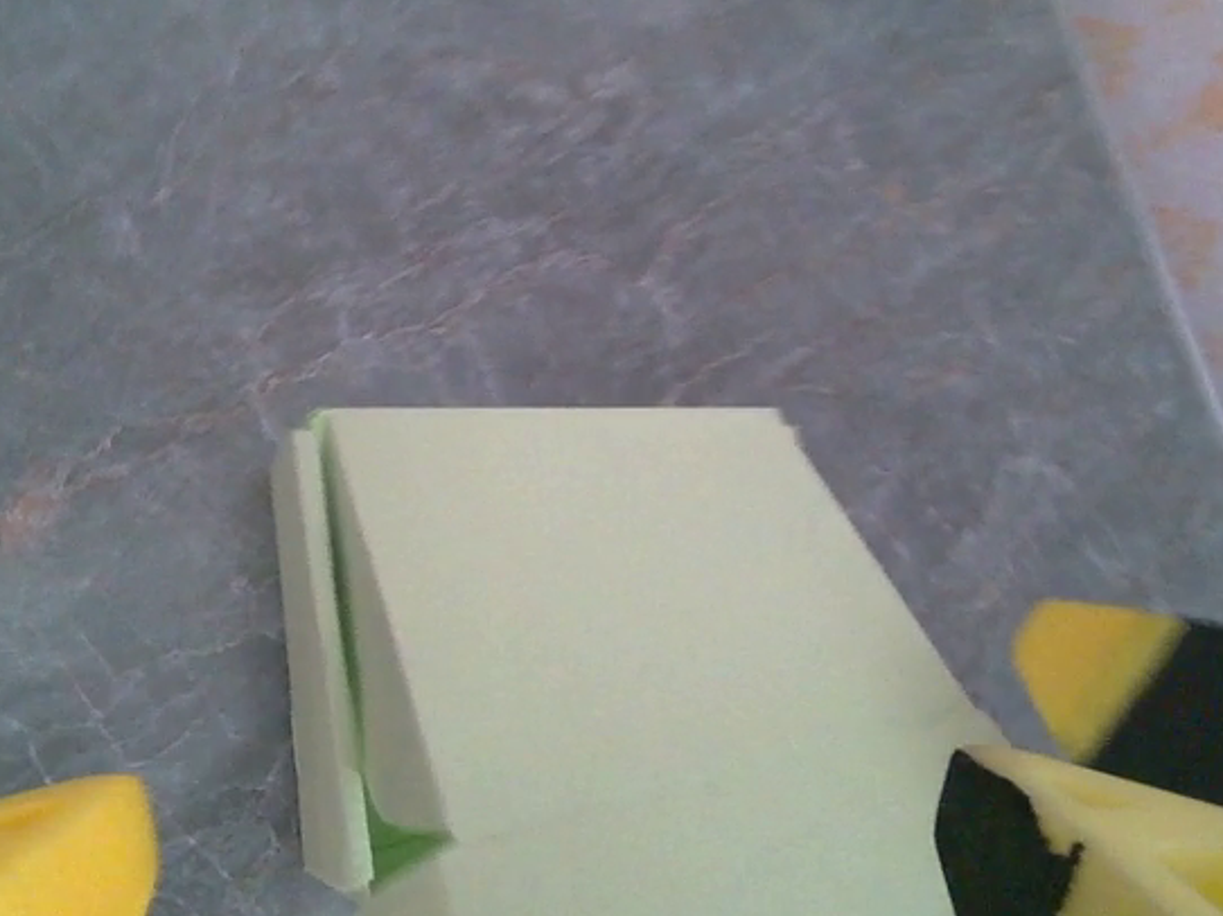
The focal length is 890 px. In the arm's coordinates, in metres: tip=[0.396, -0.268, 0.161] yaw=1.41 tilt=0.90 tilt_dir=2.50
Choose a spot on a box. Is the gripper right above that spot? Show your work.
Box: pixel (610, 646)
Spot straight below the gripper: (248, 776)
Gap right in the picture ≈ 0.058 m
Gap up in the picture ≈ 0.027 m
Picture right, in the arm's axes = (cos(yaw), sin(yaw)) = (cos(1.41), sin(1.41)) = (0.160, 0.987)
Picture up, in the arm's axes = (-sin(yaw), cos(yaw)) = (-0.987, 0.160)
Move = gap right × picture right + gap up × picture up = 0.058 × (0.160, 0.987) + 0.027 × (-0.987, 0.160) = (-0.017, 0.062) m
Goal = tip + move = (0.396, -0.268) + (-0.017, 0.062) = (0.379, -0.206) m
Length of the move = √((-0.017)² + 0.062²) = 0.064 m
Lined up (within 0.02 m)? 0.064 ≥ 0.02, so no
